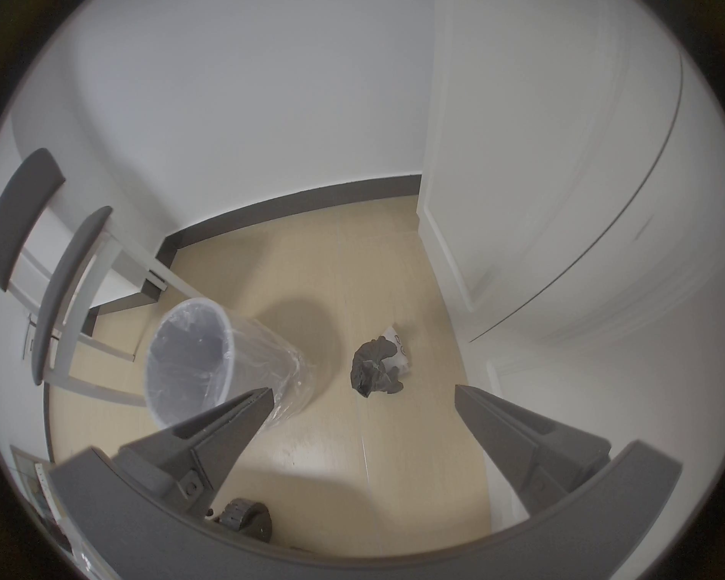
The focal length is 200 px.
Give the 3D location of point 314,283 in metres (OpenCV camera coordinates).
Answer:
(-0.141, -0.018, 0.567)

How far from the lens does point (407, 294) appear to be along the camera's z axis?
52.8 centimetres

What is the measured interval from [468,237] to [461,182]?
0.094m

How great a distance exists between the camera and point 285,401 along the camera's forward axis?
0.300 metres

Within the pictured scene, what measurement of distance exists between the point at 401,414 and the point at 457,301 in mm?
273

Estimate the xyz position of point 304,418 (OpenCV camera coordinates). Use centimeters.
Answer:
(-13.3, 29.4, 39.3)

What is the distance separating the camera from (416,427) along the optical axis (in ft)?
1.212

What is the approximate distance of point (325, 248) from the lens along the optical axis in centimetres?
63.1

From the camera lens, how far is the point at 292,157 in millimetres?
538

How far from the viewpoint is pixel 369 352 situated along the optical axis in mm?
320

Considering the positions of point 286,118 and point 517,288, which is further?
point 286,118

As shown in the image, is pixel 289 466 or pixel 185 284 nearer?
pixel 289 466

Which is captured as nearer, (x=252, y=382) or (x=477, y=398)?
(x=477, y=398)

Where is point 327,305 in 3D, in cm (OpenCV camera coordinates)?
(-9.3, 4.2, 53.0)

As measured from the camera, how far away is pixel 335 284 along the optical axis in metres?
0.562

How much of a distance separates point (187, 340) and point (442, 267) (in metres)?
0.570

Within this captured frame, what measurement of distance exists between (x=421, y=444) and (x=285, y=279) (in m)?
0.568

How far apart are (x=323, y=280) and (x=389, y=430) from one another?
0.423 m

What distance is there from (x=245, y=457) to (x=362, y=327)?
45.0 centimetres

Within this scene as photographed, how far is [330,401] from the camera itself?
1.344ft

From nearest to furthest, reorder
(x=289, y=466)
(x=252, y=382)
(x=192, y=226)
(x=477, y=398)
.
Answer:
1. (x=477, y=398)
2. (x=252, y=382)
3. (x=289, y=466)
4. (x=192, y=226)

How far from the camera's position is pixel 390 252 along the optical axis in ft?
1.978

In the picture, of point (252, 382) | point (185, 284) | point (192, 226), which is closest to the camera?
point (252, 382)
